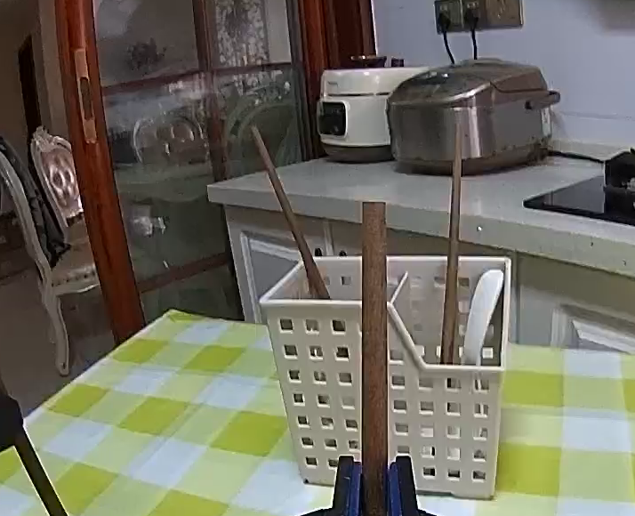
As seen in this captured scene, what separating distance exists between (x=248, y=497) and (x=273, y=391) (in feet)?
0.49

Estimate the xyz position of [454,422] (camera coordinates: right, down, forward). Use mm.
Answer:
(83, 99, 316)

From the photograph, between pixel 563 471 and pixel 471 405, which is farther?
pixel 563 471

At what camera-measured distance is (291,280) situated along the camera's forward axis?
1.216ft

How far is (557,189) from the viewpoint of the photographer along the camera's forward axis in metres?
0.76

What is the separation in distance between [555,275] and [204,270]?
1028 millimetres

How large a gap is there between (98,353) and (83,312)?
0.28m

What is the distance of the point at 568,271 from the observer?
621 millimetres

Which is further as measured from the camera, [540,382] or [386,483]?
[540,382]

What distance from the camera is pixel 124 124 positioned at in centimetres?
124.8

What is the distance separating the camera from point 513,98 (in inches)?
37.35

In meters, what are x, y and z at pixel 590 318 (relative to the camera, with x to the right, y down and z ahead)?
(0.339, 0.068, 0.620)

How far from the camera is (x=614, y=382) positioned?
44.1cm

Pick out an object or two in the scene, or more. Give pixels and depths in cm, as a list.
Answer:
- reddish-brown chopstick (374,306): 12.4 cm

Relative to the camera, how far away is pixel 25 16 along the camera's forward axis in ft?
14.51

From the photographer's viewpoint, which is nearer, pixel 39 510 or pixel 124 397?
pixel 39 510

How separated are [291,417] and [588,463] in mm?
221

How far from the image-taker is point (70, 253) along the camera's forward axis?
93.78 inches
